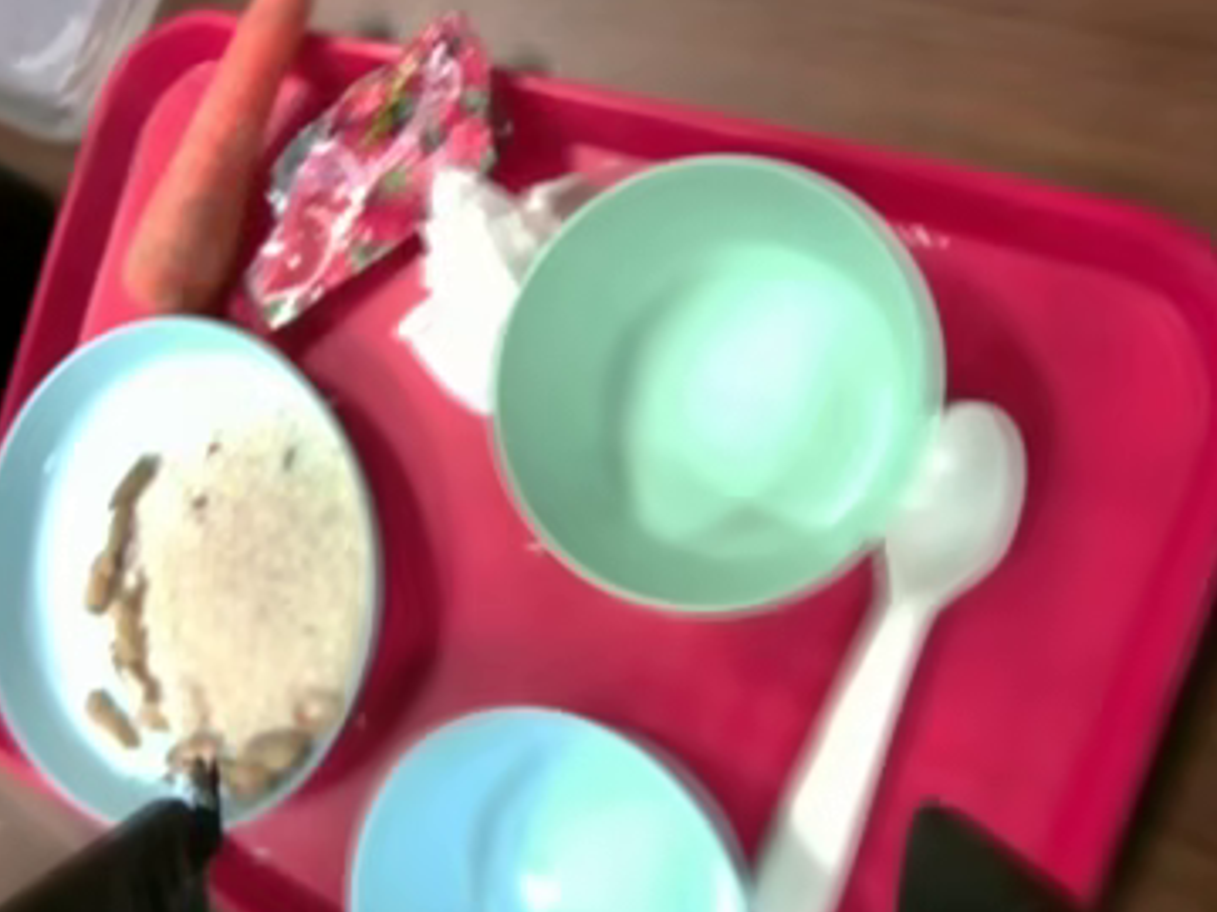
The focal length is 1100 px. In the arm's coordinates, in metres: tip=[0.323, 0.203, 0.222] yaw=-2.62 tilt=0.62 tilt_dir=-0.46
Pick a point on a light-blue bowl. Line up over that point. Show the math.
Light-blue bowl: at (549, 900)
Where the gripper would land: (858, 635)
Gap right in the picture ≈ -0.094 m
Gap up in the picture ≈ -0.085 m
Picture right, in the arm's axes = (cos(yaw), sin(yaw)) = (cos(-2.62), sin(-2.62)) = (-0.867, -0.498)
Picture up, in the arm's axes = (-sin(yaw), cos(yaw)) = (0.498, -0.867)
Move = gap right * picture right + gap up * picture up = -0.094 * (-0.867, -0.498) + (-0.085) * (0.498, -0.867) = (0.039, 0.121) m
Goal = tip + move = (0.323, 0.203) + (0.039, 0.121) = (0.362, 0.324) m
Length of the move = sqrt(0.039^2 + 0.121^2) = 0.127 m
Lined up already (within 0.02 m)? 0.127 >= 0.02, so no
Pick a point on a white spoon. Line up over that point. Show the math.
White spoon: at (955, 521)
Where the gripper would land: (858, 635)
Gap right in the picture ≈ 0.026 m
Gap up in the picture ≈ 0.032 m
Picture right, in the arm's axes = (cos(yaw), sin(yaw)) = (cos(-2.62), sin(-2.62)) = (-0.867, -0.498)
Picture up, in the arm's axes = (-sin(yaw), cos(yaw)) = (0.498, -0.867)
Move = gap right * picture right + gap up * picture up = 0.026 * (-0.867, -0.498) + 0.032 * (0.498, -0.867) = (-0.007, -0.041) m
Goal = tip + move = (0.323, 0.203) + (-0.007, -0.041) = (0.316, 0.162) m
Length of the move = sqrt((-0.007)^2 + (-0.041)^2) = 0.042 m
Lined up already (within 0.02 m)? 0.042 >= 0.02, so no
